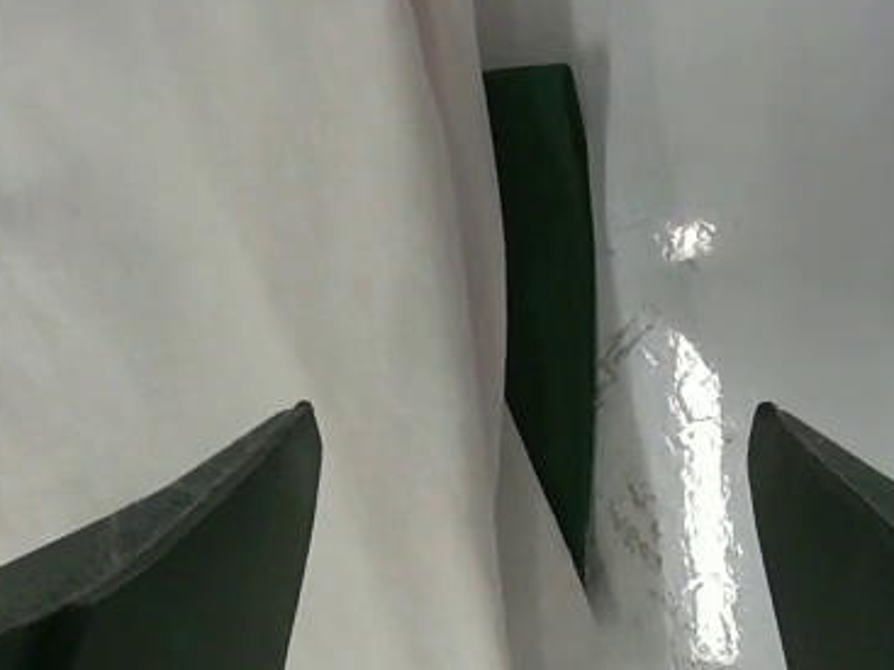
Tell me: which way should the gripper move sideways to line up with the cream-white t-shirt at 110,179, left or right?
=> left
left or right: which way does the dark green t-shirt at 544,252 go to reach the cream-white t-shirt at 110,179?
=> left
